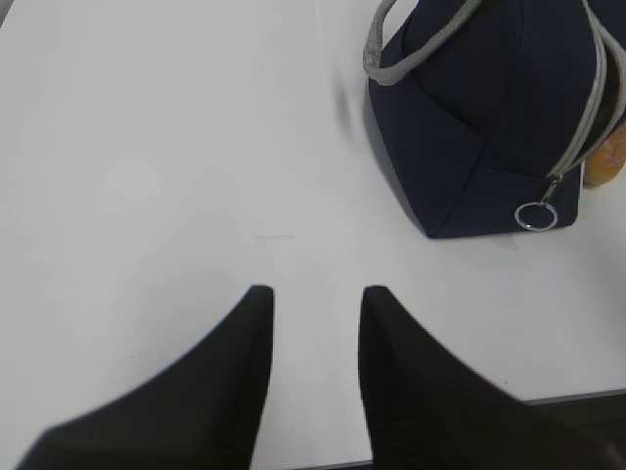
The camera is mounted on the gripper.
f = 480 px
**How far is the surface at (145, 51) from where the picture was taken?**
559 mm

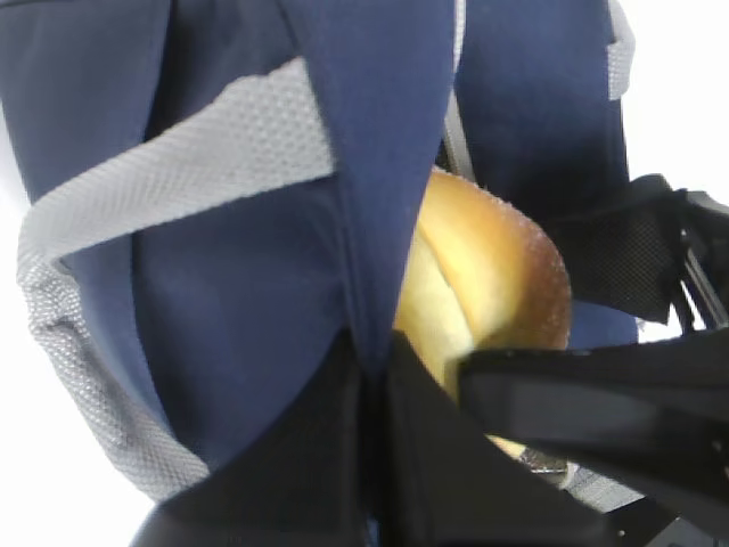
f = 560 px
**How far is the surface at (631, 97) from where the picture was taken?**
418 mm

